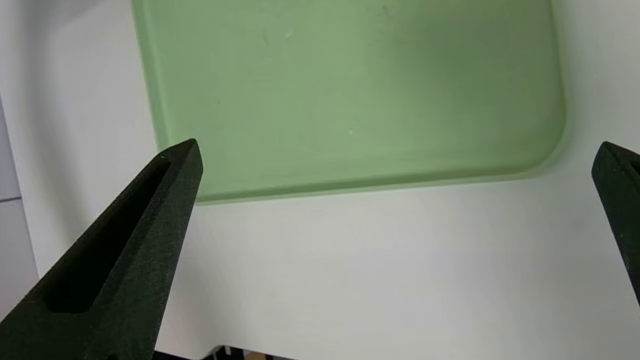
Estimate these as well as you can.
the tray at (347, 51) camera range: 35 centimeters
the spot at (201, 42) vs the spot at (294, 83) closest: the spot at (294, 83)
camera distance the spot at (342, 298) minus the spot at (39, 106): -31 centimeters
